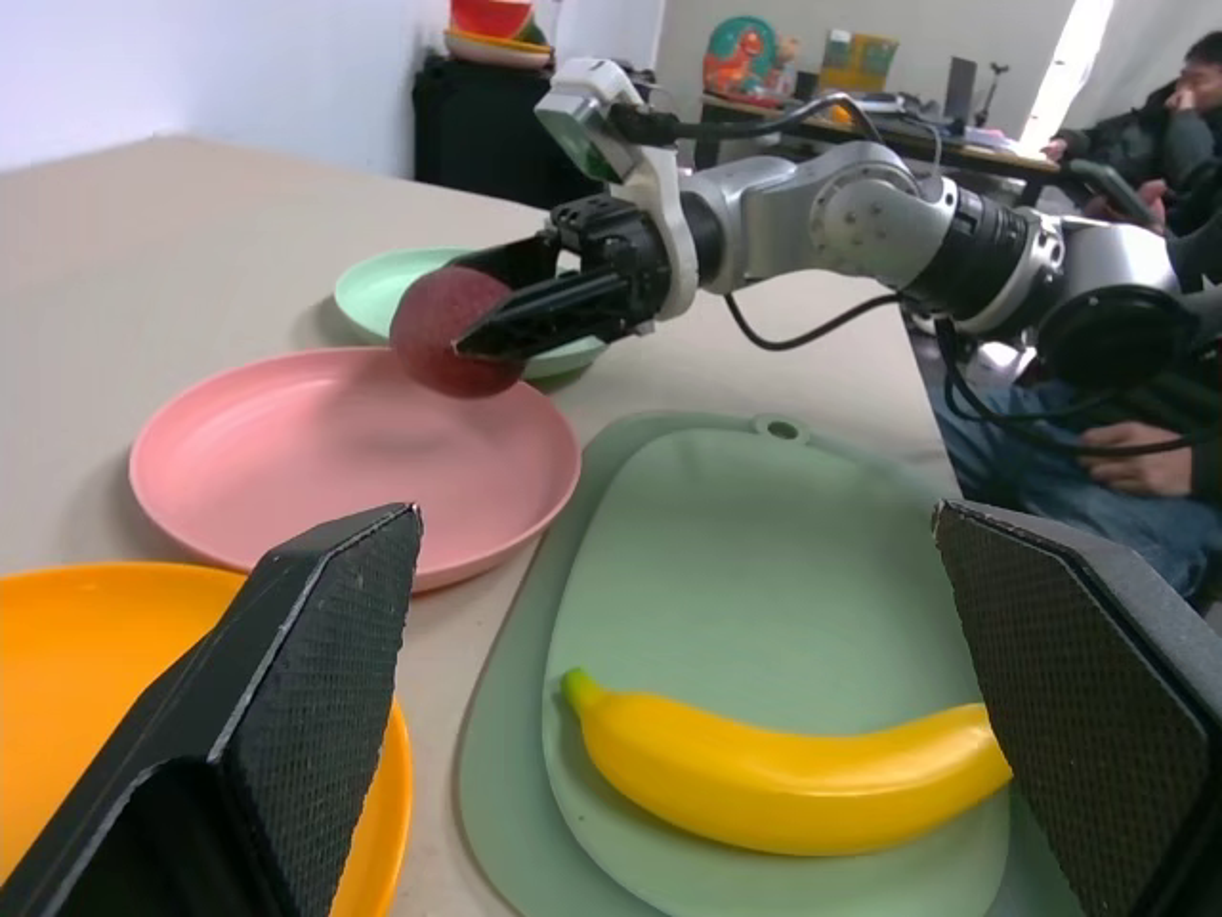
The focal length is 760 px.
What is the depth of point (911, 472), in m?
0.432
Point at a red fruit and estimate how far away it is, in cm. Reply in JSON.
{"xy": [447, 300], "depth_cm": 32.8}
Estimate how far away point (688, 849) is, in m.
0.217
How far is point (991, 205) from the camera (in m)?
0.360
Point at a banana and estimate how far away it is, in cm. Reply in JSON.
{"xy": [739, 784], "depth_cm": 21.5}
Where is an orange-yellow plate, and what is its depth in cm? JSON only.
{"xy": [90, 631], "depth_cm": 24.7}
